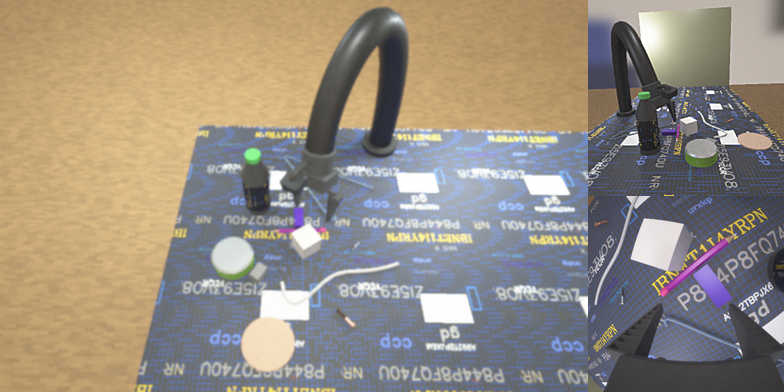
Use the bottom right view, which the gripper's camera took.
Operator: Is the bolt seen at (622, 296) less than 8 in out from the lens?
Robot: yes
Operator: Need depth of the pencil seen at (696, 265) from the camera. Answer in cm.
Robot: Somewhere near 12.7 cm.
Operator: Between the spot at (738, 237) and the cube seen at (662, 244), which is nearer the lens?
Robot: That would be the cube seen at (662, 244).
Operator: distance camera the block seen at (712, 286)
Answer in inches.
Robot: Approximately 4.8 in.
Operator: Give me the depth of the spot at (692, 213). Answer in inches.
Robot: Its depth is about 4.8 in.
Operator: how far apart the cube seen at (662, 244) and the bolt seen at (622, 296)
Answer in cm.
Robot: Around 11.7 cm.
